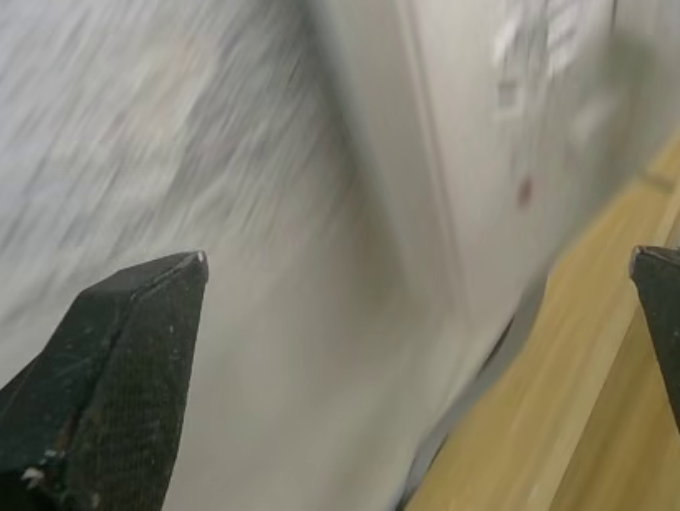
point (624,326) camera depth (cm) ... 35.1
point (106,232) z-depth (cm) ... 10.0
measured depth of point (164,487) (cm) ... 8.2
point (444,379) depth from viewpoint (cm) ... 31.0
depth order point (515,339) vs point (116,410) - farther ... point (515,339)
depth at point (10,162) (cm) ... 8.6
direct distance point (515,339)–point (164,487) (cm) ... 29.9
